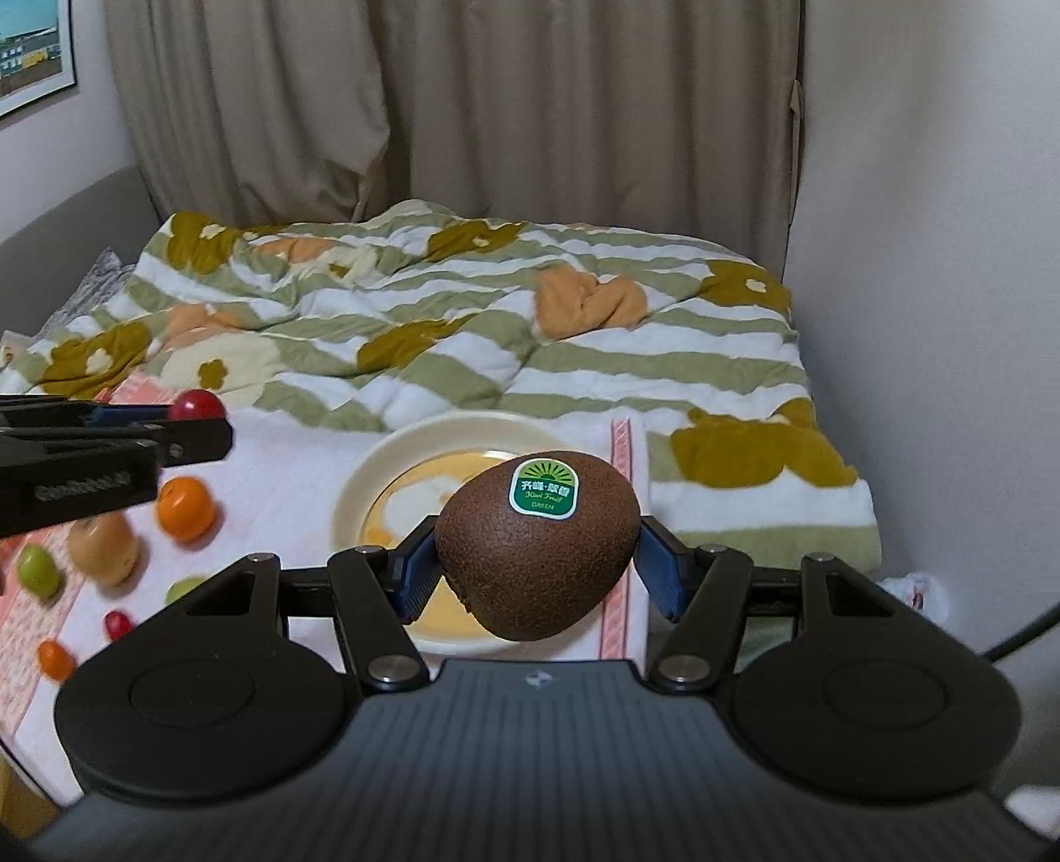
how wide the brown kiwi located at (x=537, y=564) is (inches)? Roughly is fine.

Just about 2 inches.

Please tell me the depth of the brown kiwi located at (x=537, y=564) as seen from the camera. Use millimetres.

113 millimetres or so.

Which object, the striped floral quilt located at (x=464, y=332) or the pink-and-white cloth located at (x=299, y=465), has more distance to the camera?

The striped floral quilt sits farther back.

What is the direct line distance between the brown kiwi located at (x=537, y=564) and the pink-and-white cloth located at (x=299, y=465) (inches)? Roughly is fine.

14 inches

